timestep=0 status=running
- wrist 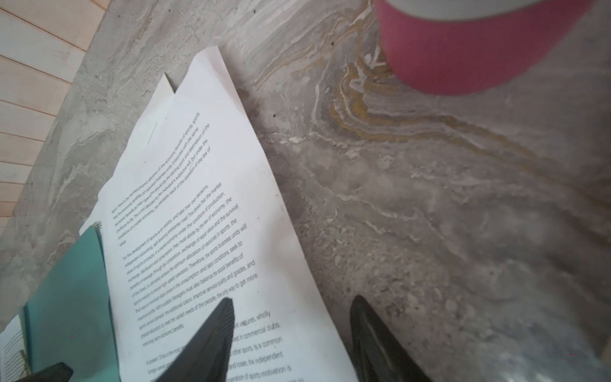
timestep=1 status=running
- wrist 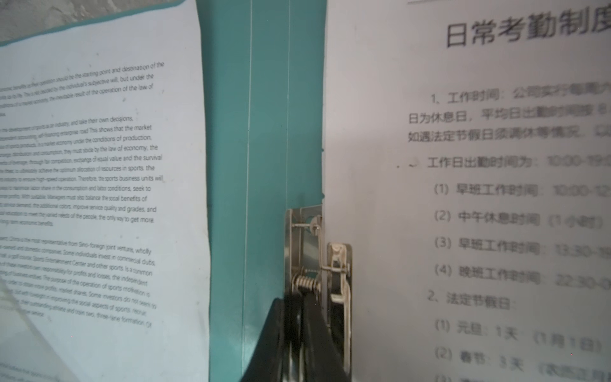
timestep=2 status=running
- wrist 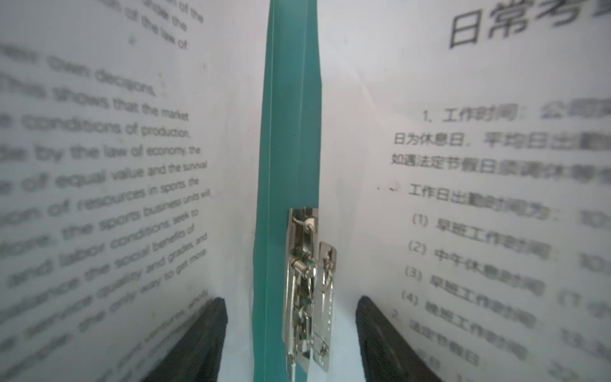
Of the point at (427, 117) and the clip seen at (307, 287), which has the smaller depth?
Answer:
the point at (427, 117)
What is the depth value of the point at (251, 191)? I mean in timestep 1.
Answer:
about 103 mm
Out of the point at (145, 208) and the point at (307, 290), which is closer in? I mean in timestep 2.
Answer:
the point at (145, 208)
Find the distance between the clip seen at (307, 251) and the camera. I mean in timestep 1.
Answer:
about 94 mm
